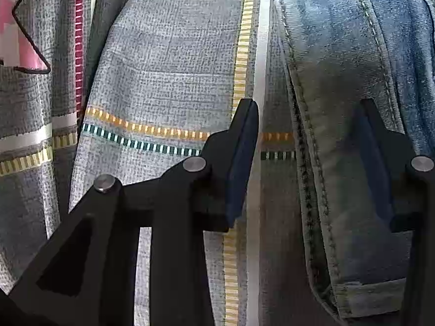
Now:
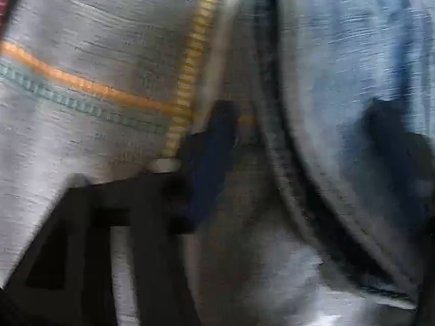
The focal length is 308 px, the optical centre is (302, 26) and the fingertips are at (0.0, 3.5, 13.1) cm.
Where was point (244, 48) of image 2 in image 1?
[280, 74]
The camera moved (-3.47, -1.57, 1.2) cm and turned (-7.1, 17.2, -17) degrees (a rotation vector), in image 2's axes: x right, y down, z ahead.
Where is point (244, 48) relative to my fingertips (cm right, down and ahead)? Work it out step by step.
Same point in image 1: (280, 74)
Lens distortion: small
Corrected for the turn = (280, 74) rotated by (7.1, -17.2, 17) degrees = (175, 14)
Shift in x = 175 - 244 = -69 px
Pixels from centre = 175 - 302 = -127 px
Depth = (focal length * move right - pixels from centre * move ahead) / shift = (308 * (-3.47) - (-127) * 1.2) / (-69) = (-1068.76 - (-152.4)) / (-69) = -916.36 / (-69) = 13.3 cm
Right of the camera = (x - centre x) * depth / focal length = (244 - 302) * 13.3 / 308 = -2.5 cm
Down from the camera = (y - centre y) * depth / focal length = (48 - 26) * 13.3 / 308 = 1.0 cm
Offset = (right, down, depth) - fingertips = (-2.5, 1.0, 13.3) - (0.0, 3.5, 13.1) = (-2.5, -2.5, 0.2) cm
Between the fingers? no
